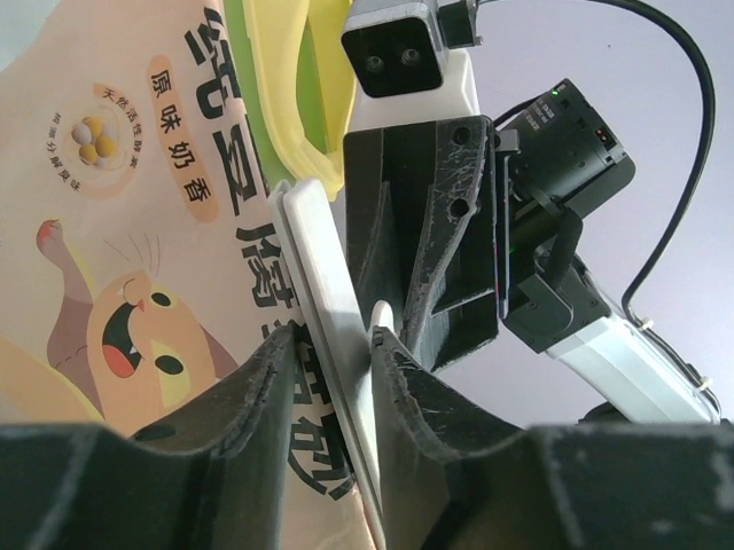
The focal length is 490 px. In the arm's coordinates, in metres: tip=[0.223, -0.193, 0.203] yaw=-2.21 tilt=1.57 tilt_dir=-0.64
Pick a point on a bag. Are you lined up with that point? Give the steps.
Bag: at (83, 199)
Where the gripper would land if it went straight down: (209, 356)
Error right in the picture ≈ -0.038 m
Error up in the picture ≈ 0.046 m
Picture right, in the arm's axes = (cos(yaw), sin(yaw)) = (cos(-2.21), sin(-2.21)) = (-0.597, -0.803)
Picture up, in the arm's axes = (-sin(yaw), cos(yaw)) = (0.803, -0.597)
Move = error right * picture right + error up * picture up = -0.038 * (-0.597, -0.803) + 0.046 * (0.803, -0.597) = (0.060, 0.003) m
Goal = tip + move = (0.223, -0.193) + (0.060, 0.003) = (0.283, -0.190) m
Length of the move = sqrt(0.060^2 + 0.003^2) = 0.060 m
Lined up (within 0.02 m)? 0.060 >= 0.02, so no
